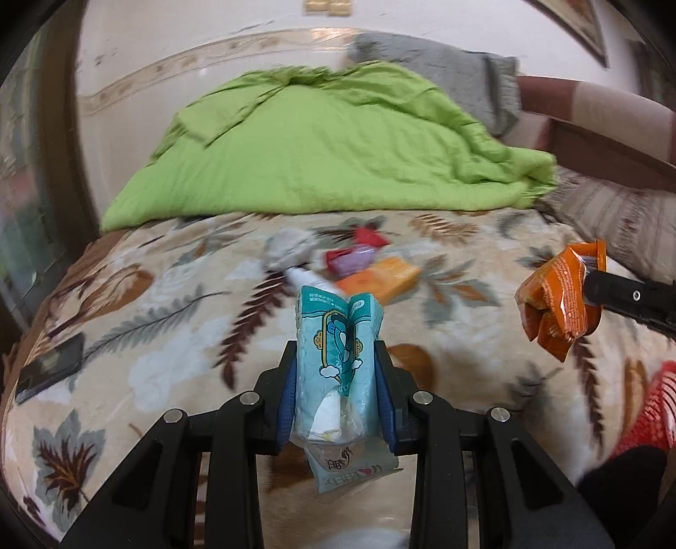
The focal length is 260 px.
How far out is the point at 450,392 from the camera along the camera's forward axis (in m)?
0.18

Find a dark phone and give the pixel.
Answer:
[50, 372]

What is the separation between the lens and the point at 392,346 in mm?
229

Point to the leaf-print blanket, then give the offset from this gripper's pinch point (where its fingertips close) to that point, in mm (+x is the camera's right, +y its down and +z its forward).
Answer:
[168,295], offset (-220, -16, 159)

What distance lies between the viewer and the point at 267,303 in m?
0.28

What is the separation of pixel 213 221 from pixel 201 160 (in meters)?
0.16

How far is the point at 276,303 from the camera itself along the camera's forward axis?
283 mm

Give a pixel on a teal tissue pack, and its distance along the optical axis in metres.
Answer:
[338, 338], 0.110 metres

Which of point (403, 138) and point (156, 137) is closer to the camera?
point (403, 138)

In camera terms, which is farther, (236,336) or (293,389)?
(236,336)

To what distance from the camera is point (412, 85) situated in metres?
0.59

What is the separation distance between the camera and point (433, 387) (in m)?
0.18

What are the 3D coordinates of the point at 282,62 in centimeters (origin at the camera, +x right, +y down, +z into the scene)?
(-18.6, -74.9, 64.1)

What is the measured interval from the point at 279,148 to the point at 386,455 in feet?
1.90

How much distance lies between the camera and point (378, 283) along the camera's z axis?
0.903ft

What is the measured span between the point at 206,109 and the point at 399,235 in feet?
1.93

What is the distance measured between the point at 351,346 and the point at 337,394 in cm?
2.5

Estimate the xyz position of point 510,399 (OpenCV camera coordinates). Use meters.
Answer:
(0.143, 0.097, 0.163)

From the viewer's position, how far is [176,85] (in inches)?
23.36
